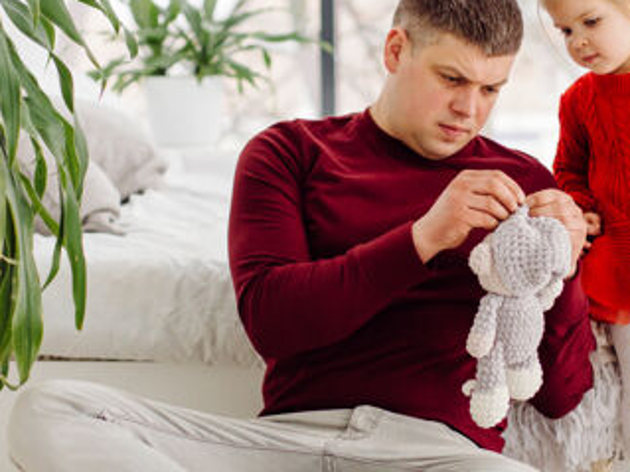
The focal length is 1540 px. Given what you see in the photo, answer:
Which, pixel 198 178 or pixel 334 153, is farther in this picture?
pixel 198 178

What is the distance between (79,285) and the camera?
2.10m

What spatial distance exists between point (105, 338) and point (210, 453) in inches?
17.0

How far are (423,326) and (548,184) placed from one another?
11.2 inches

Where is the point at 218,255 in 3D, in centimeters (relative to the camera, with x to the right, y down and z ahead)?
(-16, 3, 252)

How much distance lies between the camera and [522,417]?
228 centimetres

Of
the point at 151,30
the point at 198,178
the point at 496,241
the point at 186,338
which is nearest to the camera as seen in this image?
the point at 496,241

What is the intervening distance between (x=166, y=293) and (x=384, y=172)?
1.45 feet

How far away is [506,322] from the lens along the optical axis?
2000mm

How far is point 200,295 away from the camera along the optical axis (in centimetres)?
242

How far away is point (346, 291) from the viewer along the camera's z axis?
200 cm

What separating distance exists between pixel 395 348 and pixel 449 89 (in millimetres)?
361

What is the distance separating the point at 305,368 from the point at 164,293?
14.6 inches

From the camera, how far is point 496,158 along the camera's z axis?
2.22 m

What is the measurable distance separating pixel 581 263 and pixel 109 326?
0.73m

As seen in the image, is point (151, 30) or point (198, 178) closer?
point (198, 178)

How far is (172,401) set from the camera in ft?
7.98

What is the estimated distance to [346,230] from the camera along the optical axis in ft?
7.02

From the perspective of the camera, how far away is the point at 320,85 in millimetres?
4878

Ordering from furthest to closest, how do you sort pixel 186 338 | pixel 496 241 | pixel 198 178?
pixel 198 178
pixel 186 338
pixel 496 241

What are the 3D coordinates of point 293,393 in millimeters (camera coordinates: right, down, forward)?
(-29, 217, 2144)

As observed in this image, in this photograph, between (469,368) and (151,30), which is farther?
(151,30)

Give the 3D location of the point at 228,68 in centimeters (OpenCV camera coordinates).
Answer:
(-25, -49, 456)
